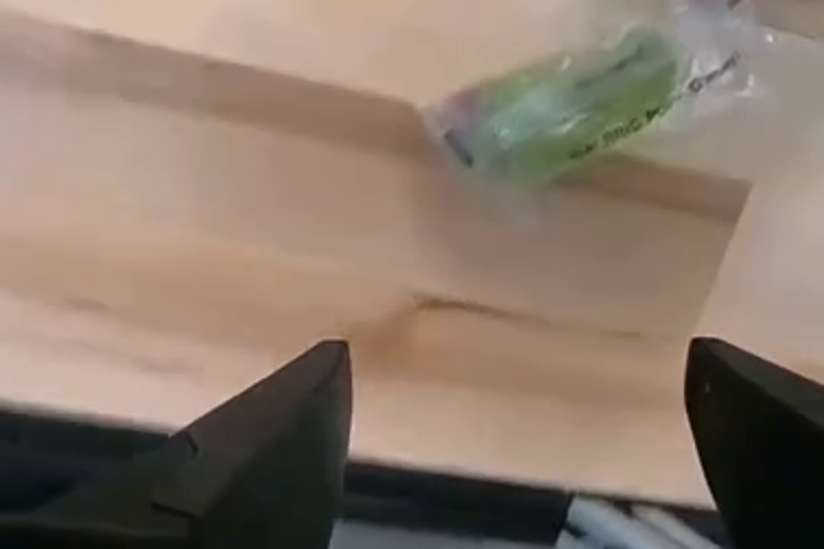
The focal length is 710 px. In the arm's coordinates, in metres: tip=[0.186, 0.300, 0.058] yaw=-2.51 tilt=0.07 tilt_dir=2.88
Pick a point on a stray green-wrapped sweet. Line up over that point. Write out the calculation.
Stray green-wrapped sweet: at (532, 123)
Where the gripper would land: (494, 214)
Error right in the image ≈ 0.007 m
Error up in the image ≈ 0.022 m
Image right, in the arm's axes = (cos(yaw), sin(yaw)) = (cos(-2.51), sin(-2.51)) = (-0.807, -0.590)
Image up, in the arm's axes = (-sin(yaw), cos(yaw)) = (0.590, -0.807)
Move = error right × image right + error up × image up = 0.007 × (-0.807, -0.590) + 0.022 × (0.590, -0.807) = (0.007, -0.022) m
New position = tip + move = (0.186, 0.300) + (0.007, -0.022) = (0.193, 0.278) m
Length of the move = √(0.007² + (-0.022)²) = 0.023 m
Already lined up (within 0.02 m)? 0.023 ≥ 0.02, so no
